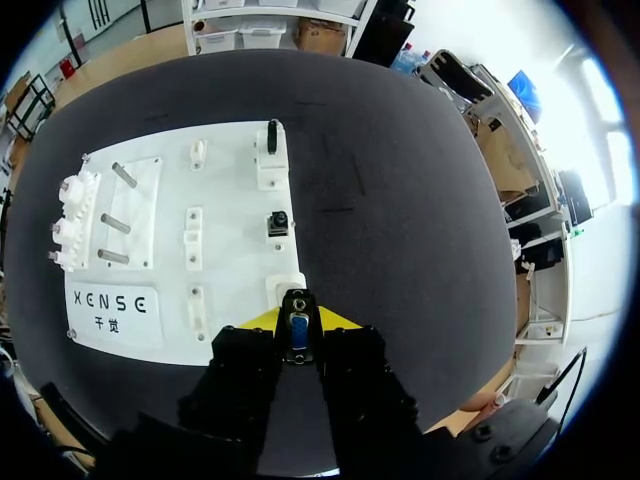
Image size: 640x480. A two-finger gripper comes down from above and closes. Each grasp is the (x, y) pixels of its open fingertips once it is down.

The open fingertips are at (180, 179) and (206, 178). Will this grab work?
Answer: No

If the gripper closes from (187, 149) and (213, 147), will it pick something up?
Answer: Yes

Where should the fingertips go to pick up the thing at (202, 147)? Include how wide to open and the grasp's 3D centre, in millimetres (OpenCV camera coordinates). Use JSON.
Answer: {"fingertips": [[184, 155], [213, 154]], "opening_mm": 34, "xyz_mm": [-114, -83, 190]}

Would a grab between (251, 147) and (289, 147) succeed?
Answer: Yes

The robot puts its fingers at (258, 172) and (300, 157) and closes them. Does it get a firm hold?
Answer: No

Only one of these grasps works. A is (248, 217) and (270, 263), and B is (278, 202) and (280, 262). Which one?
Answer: B

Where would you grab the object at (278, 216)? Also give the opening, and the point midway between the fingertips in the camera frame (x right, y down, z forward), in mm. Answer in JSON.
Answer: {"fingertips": [[254, 231], [298, 230]], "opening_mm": 39, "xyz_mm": [-28, -2, 186]}

